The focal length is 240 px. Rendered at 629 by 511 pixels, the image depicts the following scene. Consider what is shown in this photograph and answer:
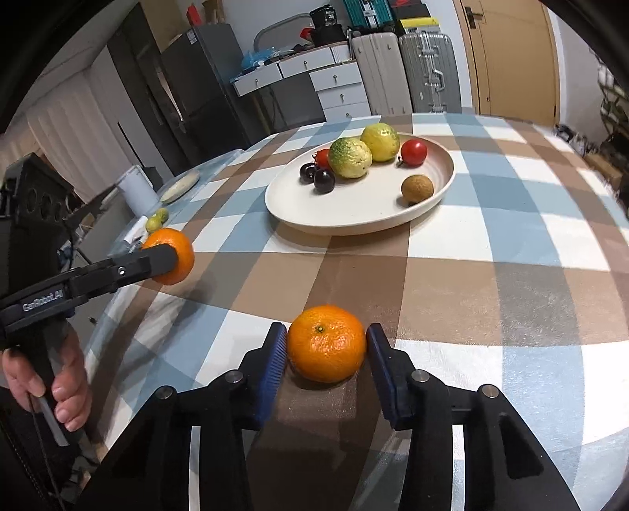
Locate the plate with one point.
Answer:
(354, 220)

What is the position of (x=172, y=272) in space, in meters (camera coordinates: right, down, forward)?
(-0.104, 0.001, 0.140)

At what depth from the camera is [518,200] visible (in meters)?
0.169

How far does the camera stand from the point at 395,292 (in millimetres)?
152

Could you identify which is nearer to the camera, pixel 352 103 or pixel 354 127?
pixel 354 127

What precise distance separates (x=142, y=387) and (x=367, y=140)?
345 millimetres

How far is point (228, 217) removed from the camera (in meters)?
0.292

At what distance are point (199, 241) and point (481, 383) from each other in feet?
1.051

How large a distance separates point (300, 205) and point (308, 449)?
0.719ft

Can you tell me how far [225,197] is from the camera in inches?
13.57

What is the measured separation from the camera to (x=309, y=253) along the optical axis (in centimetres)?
20.1

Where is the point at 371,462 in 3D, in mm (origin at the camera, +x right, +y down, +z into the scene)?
(23, 94, 91)

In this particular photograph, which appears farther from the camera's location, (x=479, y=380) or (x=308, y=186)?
(x=308, y=186)

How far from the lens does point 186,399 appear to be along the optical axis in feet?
0.215

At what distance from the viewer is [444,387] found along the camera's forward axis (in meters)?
0.068

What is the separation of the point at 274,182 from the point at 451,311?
8.79 inches

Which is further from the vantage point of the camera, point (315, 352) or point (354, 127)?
point (354, 127)

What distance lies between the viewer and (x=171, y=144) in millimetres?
2021
